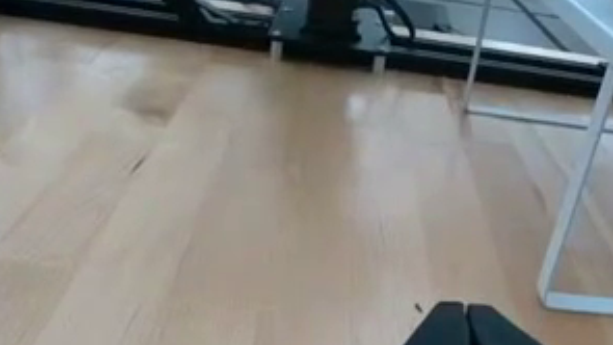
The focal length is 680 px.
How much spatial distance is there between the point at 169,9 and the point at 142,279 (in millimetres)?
448

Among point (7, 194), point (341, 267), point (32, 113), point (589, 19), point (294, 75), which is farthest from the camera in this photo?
point (294, 75)

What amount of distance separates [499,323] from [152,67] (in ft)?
1.932

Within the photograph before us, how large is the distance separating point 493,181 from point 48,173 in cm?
30.7

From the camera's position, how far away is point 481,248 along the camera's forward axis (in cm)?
41.3

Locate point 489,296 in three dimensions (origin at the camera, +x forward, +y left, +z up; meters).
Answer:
(0.370, -0.104, -0.070)

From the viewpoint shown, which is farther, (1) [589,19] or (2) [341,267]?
(2) [341,267]

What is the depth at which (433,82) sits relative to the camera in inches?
27.71

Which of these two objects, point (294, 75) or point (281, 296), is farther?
point (294, 75)

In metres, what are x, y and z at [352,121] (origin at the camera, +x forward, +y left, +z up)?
(0.580, -0.041, 0.043)

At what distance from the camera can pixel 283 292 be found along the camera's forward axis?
358 mm

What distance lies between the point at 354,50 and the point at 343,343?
17.13 inches

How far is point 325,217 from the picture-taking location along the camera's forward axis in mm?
431

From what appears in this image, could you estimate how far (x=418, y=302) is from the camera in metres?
0.359

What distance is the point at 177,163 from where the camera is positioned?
48.1 centimetres

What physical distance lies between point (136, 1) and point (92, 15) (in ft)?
0.161

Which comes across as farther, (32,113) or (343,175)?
(32,113)

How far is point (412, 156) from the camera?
52.8 centimetres

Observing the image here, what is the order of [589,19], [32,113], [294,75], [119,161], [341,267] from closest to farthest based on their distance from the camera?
[589,19], [341,267], [119,161], [32,113], [294,75]

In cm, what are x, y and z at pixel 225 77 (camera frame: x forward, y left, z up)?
(64.5, 7.1, 8.6)

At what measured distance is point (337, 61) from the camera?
2.362 feet

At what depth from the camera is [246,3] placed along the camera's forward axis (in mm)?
806

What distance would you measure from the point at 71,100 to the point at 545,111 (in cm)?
43.5
